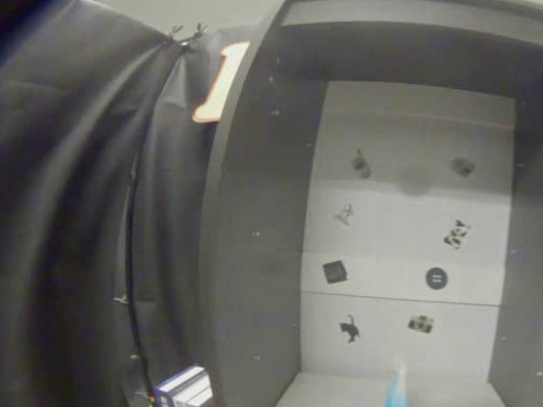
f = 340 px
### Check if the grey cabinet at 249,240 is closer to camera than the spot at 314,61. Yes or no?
yes

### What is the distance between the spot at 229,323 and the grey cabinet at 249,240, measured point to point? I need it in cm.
about 10.1 centimetres

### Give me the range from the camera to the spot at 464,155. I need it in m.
about 0.518 metres

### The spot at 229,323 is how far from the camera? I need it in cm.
about 31.9 centimetres

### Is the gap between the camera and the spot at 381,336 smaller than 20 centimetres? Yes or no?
no

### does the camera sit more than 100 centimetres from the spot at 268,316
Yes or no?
no

